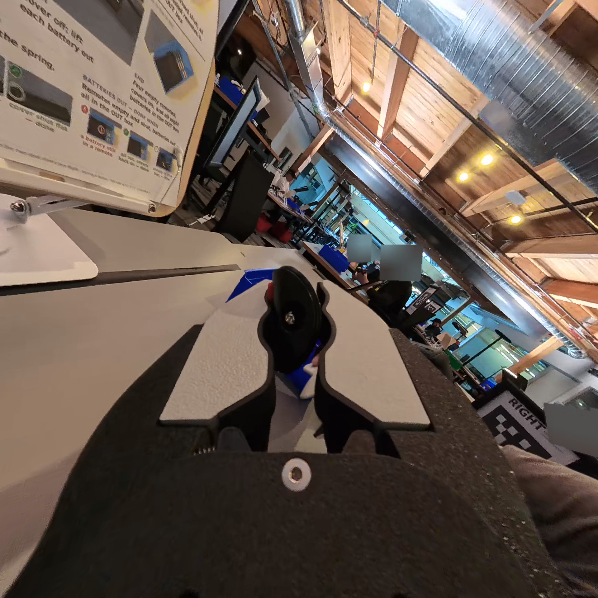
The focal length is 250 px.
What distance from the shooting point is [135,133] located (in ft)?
0.910

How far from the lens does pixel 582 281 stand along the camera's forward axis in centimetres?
457.4

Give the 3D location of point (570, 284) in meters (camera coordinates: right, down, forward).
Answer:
(5.151, -0.275, 4.761)

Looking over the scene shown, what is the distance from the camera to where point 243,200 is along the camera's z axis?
1457 millimetres

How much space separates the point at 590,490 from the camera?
1.102 feet

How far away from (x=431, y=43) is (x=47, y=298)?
3.074 meters

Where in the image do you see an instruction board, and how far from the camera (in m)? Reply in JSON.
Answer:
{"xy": [97, 84], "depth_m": 0.228}

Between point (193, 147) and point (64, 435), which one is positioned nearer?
point (64, 435)

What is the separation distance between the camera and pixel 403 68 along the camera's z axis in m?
3.570

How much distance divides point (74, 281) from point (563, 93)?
2863mm

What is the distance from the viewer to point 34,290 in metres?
0.285

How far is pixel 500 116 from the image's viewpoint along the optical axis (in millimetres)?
2099

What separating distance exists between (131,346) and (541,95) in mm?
2852

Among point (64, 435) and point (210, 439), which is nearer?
point (210, 439)

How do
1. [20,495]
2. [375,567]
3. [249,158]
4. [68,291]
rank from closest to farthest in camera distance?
[375,567], [20,495], [68,291], [249,158]

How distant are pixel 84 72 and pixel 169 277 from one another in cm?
31.8

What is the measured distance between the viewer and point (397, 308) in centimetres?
212.7

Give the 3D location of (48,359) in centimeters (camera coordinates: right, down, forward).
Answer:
(-24.4, 5.9, 24.5)
